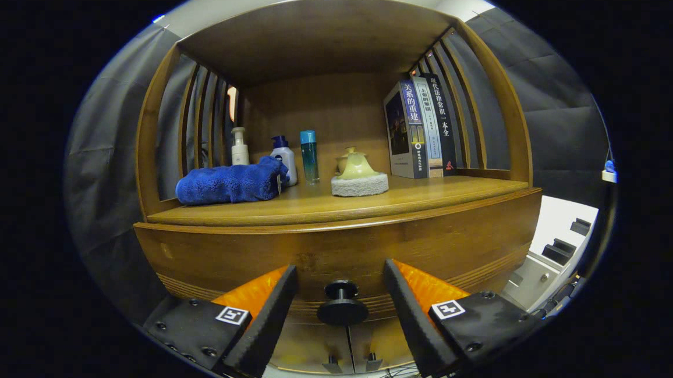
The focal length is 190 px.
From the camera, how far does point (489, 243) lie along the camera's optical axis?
0.521 ft

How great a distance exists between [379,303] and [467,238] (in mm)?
119

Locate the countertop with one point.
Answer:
(427, 192)

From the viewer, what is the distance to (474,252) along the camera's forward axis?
15.9 centimetres

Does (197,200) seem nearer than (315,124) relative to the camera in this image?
Yes

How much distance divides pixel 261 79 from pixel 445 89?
532 mm

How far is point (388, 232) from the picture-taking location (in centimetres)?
15.3

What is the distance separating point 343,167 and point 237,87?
0.47 meters

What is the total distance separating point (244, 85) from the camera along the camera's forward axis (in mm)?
489

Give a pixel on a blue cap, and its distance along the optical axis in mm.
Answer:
[279,142], 461 mm

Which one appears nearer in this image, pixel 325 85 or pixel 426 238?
pixel 426 238

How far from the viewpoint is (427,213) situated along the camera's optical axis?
0.16 meters

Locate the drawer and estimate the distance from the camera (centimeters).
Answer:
(333, 252), 15.4 centimeters

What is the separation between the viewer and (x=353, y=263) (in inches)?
6.12

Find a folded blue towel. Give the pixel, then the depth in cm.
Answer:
(229, 184), 24.5 cm

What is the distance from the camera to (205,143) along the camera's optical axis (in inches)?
13.98

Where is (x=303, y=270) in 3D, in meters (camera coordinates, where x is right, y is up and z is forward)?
(-0.030, -0.084, 0.156)

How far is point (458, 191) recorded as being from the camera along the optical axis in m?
0.19

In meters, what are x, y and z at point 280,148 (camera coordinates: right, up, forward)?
(-0.141, 0.119, 0.459)

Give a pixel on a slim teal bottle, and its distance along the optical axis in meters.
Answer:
[309,156], 0.466 meters

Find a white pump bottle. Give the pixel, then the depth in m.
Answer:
[240, 146], 0.450 m

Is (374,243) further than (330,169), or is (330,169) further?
(330,169)

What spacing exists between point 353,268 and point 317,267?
32 mm
